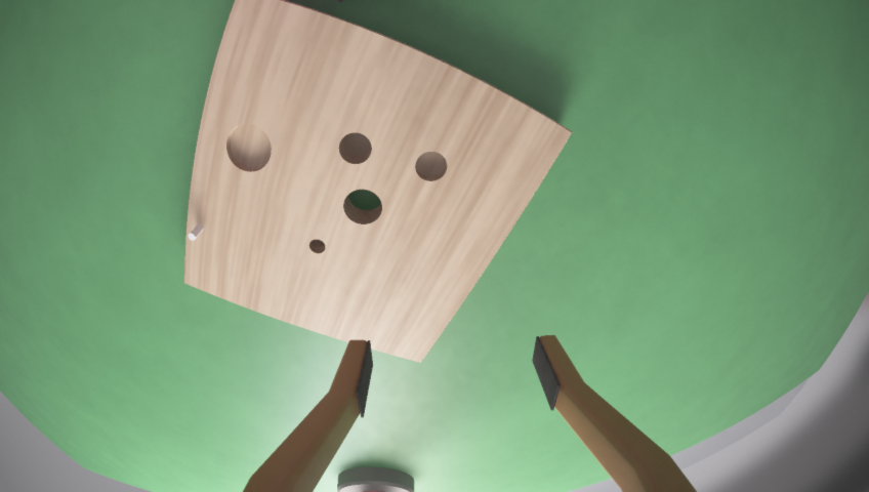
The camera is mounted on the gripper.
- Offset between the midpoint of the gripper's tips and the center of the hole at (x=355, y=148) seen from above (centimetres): 7.8
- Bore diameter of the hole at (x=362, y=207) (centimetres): 1.7
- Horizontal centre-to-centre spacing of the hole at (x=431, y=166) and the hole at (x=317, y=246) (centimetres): 6.6
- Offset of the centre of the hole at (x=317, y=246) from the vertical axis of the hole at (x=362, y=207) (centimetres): 3.1
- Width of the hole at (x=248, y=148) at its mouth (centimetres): 2.2
